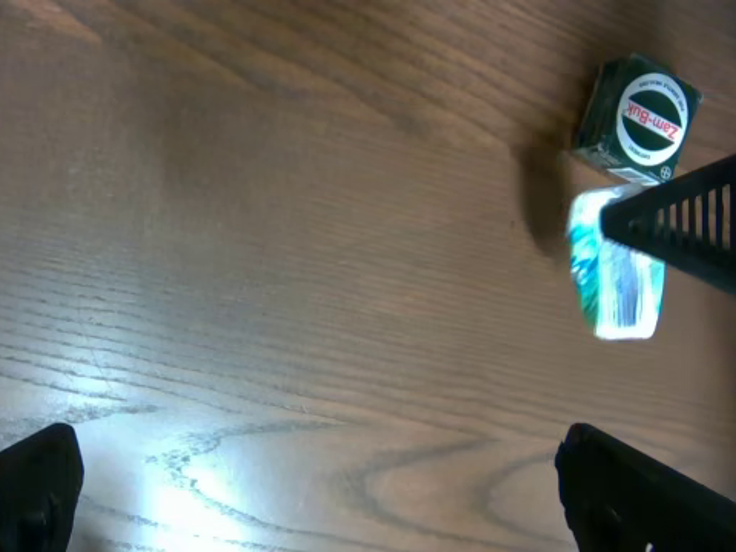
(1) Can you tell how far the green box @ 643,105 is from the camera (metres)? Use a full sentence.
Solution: Measured from the camera, the green box @ 643,105 is 0.31 metres away.
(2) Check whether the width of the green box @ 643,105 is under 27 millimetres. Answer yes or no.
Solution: No
